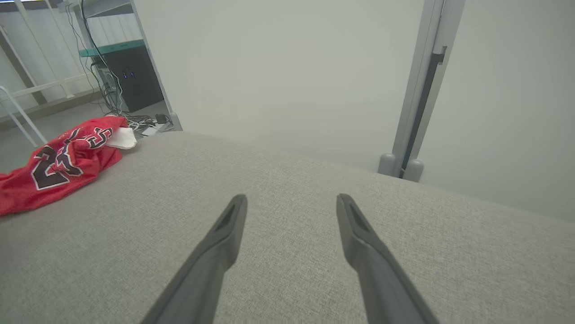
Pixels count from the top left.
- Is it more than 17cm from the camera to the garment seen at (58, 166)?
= yes
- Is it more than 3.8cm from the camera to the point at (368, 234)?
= yes
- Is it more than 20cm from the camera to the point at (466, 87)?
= yes
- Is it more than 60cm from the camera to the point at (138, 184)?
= no
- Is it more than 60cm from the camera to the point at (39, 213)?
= no
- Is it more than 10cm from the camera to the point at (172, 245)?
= yes
